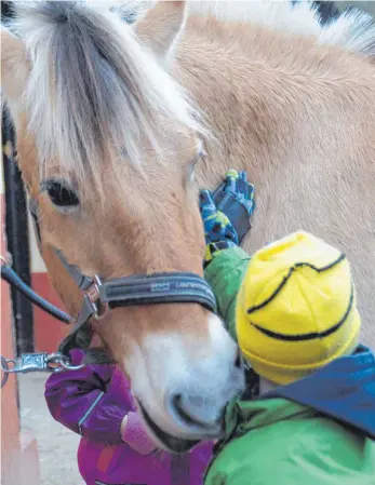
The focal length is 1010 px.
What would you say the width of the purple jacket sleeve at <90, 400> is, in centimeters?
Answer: 12.9 centimeters.
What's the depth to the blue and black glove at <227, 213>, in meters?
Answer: 1.735 meters.
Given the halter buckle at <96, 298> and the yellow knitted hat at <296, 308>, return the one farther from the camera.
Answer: The halter buckle.
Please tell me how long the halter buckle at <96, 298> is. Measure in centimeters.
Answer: 6.5 centimeters.
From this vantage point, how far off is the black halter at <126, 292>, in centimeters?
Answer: 143.9 centimeters.
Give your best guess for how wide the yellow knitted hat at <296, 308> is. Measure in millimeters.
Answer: 188 millimeters.
